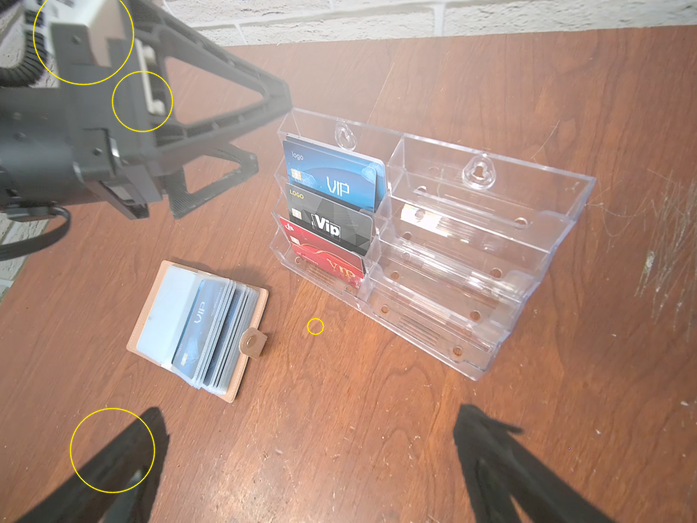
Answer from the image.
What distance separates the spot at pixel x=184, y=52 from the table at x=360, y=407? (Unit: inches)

9.8 inches

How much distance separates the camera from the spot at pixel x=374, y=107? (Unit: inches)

13.1 inches

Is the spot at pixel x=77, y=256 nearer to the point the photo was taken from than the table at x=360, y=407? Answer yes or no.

No

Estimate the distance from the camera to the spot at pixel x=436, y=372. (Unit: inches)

9.3 inches

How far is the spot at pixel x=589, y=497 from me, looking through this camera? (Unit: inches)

7.8 inches

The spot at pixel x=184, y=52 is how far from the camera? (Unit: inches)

5.1 inches

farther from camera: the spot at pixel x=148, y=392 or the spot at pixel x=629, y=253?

The spot at pixel x=148, y=392

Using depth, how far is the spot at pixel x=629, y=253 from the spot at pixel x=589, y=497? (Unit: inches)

5.9 inches

